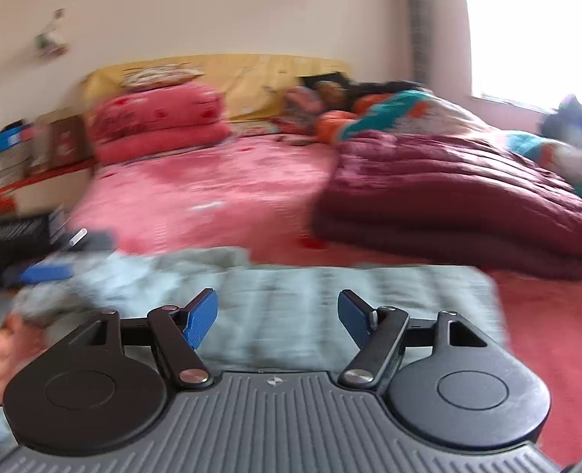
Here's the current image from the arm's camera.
Prompt: How far into the scene is the point at x=359, y=319, counting from the camera?
Response: 106 mm

Prompt: Which one is farther, camera-wise: the point at x=511, y=212 or the point at x=478, y=317?
Response: The point at x=511, y=212

Prompt: How far away does the point at x=192, y=258 sit from the point where this was shot?
Response: 315 mm

Prompt: distance from camera to the point at x=434, y=356?
Response: 62 mm

Prompt: Which is closest to the camera between the point at x=397, y=338 and the point at x=307, y=295?
Response: The point at x=397, y=338

Prompt: how far away is the point at x=192, y=258 from the point at x=359, y=319
Response: 254 mm

Prompt: The point at x=478, y=317 to the point at x=397, y=338, how far?
Response: 171 mm

